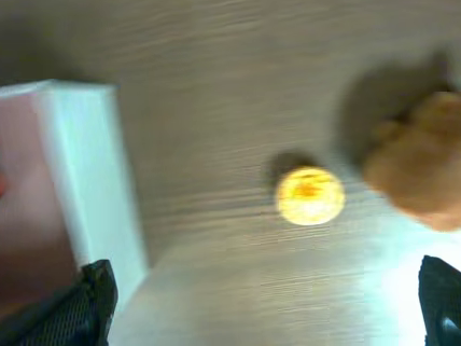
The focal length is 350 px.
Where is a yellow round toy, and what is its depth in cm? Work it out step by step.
Pixel: (309, 201)
Edges: (310, 167), (310, 224)
Size in the image = 224 − 167 = 57 px
True size ≈ 5.3 cm
Depth = focal length × true size / size in the image = 350 × 5.3 / 57 = 32.5 cm
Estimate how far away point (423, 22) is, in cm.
30.6
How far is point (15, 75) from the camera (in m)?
0.334
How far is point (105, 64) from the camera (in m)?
0.328
